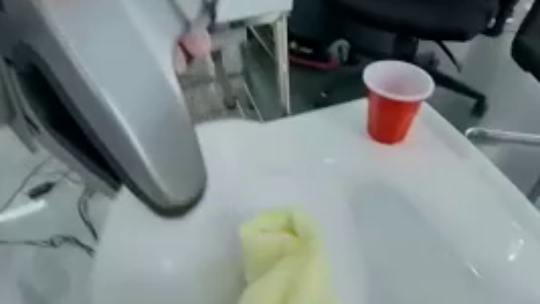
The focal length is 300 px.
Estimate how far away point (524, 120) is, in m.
1.05
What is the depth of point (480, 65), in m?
1.19
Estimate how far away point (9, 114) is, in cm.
11.9
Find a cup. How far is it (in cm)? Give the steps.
Pixel: (401, 86)
Opposite edges: (398, 61), (398, 142)
Span in pixels = 142 - 61 = 81 px
True span: about 9.2 cm
Depth = focal length * true span / span in pixels = 300 * 9.2 / 81 = 34.1 cm
